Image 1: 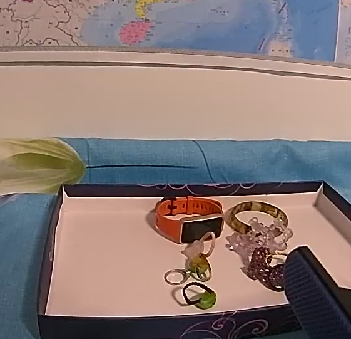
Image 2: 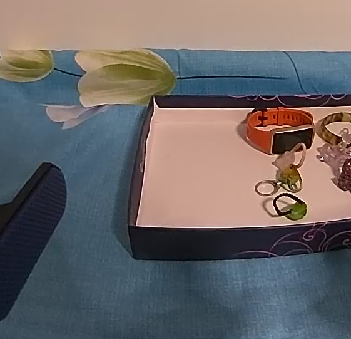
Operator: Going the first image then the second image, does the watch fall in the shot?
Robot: No.
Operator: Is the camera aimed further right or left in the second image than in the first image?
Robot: Left.
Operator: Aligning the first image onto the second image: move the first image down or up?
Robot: Up.
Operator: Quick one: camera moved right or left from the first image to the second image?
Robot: Left.
